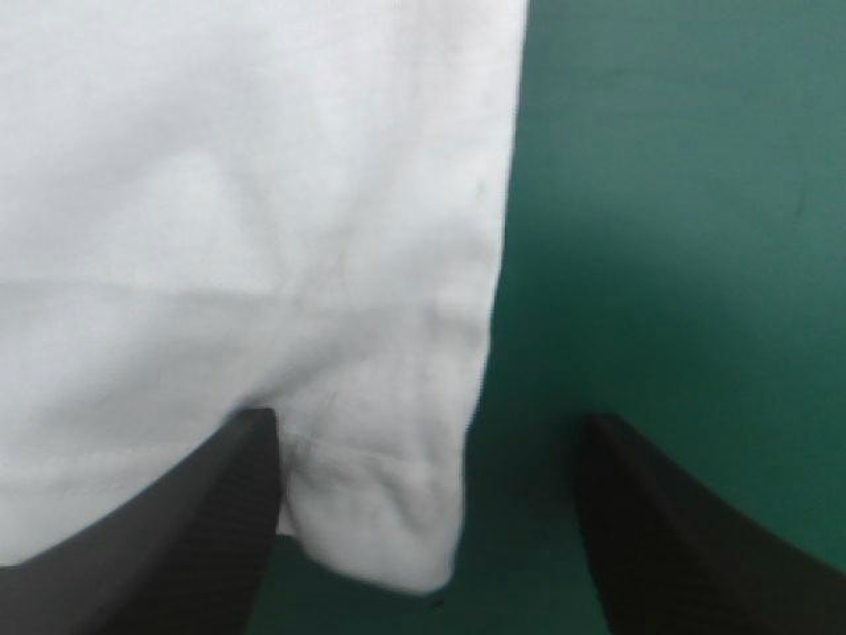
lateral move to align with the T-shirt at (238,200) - left 3 cm
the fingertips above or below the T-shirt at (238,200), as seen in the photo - below
